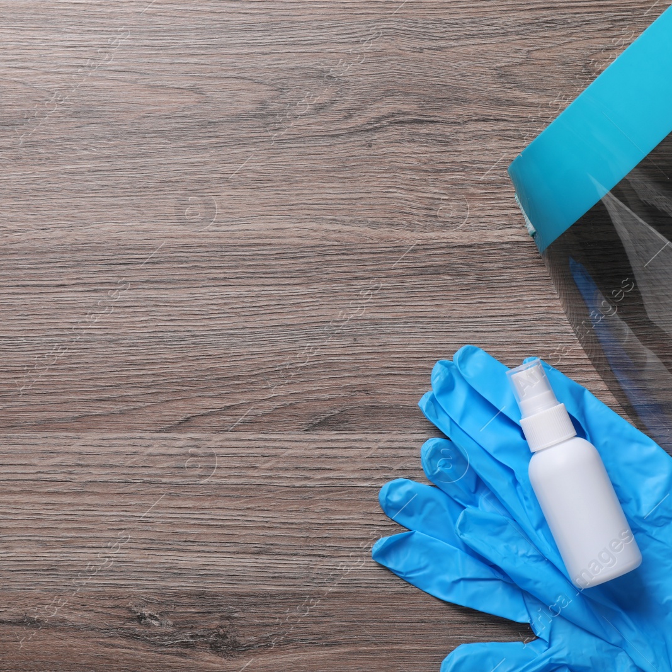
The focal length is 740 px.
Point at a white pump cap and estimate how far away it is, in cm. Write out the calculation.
Pixel: (540, 407)
Edge pixels: (523, 364), (555, 444)
Size in the image = sqrt((555 - 523)^2 + (444 - 364)^2) = 86 px
Physical size ≈ 4.0 cm
Distance from the camera = focal length * physical size / size in the image = 740 * 4.0 / 86 = 34.4 cm
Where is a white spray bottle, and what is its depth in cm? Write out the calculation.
Pixel: (572, 485)
Edge pixels: (521, 364), (610, 579)
Size in the image = sqrt((610 - 521)^2 + (579 - 364)^2) = 233 px
Physical size ≈ 10.5 cm
Distance from the camera = focal length * physical size / size in the image = 740 * 10.5 / 233 = 33.3 cm
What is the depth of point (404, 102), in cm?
38.2
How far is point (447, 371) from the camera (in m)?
0.37
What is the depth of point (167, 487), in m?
0.37
